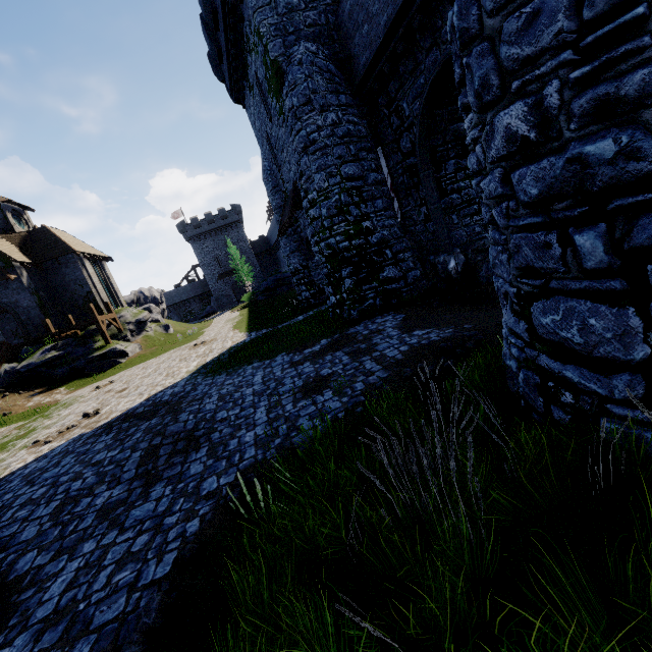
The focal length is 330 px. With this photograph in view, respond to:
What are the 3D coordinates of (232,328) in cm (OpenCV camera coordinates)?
(-634, 17, 2217)

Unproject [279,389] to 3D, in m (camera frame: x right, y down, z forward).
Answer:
(-1.19, 1.64, 8.40)

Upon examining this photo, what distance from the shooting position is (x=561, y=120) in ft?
8.98

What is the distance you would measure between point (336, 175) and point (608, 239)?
10868 mm

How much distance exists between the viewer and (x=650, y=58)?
2252mm

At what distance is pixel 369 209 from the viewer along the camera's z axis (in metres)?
12.4

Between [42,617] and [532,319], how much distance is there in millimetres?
6555

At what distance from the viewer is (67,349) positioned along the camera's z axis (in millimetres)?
22359

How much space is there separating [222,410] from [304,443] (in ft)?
12.5

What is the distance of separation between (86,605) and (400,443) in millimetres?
4093

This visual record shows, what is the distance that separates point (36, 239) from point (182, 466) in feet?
105

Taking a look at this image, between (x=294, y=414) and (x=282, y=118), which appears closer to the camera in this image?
(x=294, y=414)

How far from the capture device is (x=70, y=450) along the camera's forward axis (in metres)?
8.38

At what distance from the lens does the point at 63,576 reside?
169 inches

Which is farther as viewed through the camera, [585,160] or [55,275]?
[55,275]

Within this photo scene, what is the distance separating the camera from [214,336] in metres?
21.2

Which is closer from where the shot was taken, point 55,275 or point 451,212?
point 451,212

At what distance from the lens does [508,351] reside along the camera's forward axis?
4738 millimetres

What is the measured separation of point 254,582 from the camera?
302cm

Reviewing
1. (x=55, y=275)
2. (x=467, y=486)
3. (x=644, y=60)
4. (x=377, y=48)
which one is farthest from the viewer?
(x=55, y=275)

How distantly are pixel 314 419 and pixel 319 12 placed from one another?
15.1m

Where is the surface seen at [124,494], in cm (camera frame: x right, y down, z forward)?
(-361, 303, 586)

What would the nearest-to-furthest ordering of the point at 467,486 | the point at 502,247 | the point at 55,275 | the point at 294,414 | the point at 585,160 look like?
the point at 585,160
the point at 467,486
the point at 502,247
the point at 294,414
the point at 55,275
